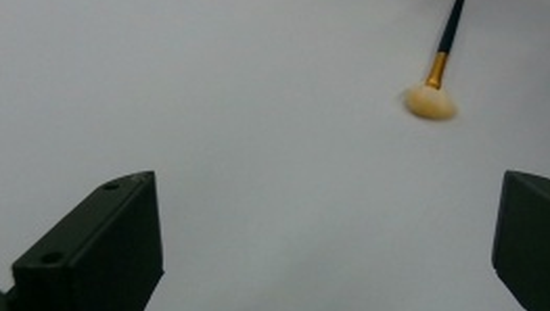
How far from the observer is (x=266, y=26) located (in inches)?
11.62

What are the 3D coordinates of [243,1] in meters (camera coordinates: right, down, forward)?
(-0.021, -0.105, 0.311)

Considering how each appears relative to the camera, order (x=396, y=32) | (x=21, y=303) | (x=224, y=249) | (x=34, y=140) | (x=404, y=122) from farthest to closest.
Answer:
(x=396, y=32) → (x=404, y=122) → (x=34, y=140) → (x=224, y=249) → (x=21, y=303)

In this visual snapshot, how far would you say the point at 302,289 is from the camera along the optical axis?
0.597 ft

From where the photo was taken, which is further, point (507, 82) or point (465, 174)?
point (507, 82)

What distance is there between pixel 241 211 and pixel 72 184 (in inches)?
3.00

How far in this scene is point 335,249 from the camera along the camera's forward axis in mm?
195

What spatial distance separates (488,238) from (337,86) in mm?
116

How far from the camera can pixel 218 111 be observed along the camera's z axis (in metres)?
0.24

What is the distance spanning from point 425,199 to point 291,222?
2.65 inches

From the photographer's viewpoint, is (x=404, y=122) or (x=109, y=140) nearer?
(x=109, y=140)

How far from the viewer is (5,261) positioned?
179 millimetres

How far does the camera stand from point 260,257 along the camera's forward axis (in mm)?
189

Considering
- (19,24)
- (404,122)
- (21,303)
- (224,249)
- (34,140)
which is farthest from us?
(19,24)

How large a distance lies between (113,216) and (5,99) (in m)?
0.19

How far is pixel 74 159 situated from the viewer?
0.21 metres

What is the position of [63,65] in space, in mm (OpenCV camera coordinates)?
(-116, -49, 255)

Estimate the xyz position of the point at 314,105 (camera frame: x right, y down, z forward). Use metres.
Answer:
(0.022, -0.028, 0.251)

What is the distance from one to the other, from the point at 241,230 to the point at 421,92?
13.1 centimetres

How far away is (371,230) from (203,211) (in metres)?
0.07

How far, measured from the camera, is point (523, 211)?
88 millimetres

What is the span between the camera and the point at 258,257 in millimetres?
189
